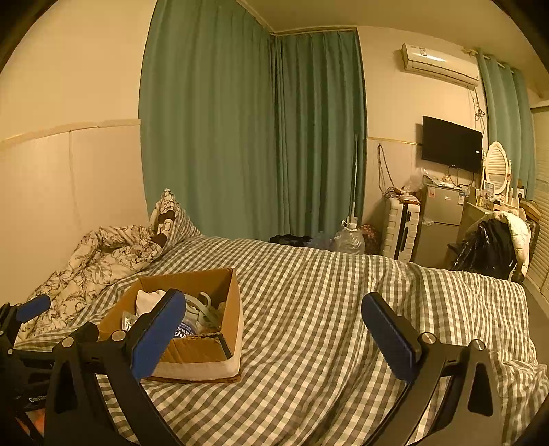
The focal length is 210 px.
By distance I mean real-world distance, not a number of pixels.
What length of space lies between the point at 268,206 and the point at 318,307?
1.782 metres

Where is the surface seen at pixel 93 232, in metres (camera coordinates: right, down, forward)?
(-0.595, 0.008, 0.506)

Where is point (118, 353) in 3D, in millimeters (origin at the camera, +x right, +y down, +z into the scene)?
(-56, 44, 50)

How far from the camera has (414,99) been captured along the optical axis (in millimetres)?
1443

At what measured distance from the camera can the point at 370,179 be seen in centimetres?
193.9

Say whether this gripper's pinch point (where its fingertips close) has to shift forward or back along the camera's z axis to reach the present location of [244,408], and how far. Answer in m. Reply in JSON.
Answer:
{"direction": "forward", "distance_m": 0.079}

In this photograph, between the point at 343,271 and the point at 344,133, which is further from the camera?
the point at 344,133

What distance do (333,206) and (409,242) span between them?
36.50 inches

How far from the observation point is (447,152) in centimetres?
141.7

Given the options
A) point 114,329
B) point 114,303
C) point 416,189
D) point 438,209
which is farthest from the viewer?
point 416,189

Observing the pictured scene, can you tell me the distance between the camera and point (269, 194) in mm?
2160

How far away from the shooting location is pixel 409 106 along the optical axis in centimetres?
149.7

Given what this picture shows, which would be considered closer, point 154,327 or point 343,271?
point 154,327

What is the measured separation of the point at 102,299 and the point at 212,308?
0.323 m

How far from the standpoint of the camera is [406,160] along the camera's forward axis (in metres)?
1.695

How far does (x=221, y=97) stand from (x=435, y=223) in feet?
6.322

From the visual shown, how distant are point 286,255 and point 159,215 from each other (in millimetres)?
431

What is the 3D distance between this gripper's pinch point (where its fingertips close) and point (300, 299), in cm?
33.9

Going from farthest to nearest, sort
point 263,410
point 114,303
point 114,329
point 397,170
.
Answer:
1. point 397,170
2. point 114,303
3. point 114,329
4. point 263,410

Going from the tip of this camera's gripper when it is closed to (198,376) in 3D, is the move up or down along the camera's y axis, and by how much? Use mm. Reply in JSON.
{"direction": "down", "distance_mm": 173}

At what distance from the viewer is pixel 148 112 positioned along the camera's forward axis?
72.3 cm

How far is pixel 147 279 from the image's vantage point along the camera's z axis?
37.7cm

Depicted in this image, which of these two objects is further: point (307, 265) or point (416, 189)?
point (416, 189)

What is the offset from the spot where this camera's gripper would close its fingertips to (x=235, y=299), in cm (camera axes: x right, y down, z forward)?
(-6.7, 8.1, 20.9)

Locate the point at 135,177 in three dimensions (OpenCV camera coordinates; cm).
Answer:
(-58.7, -22.1, 73.1)

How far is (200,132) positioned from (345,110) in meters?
1.511

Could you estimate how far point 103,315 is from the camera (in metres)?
0.344
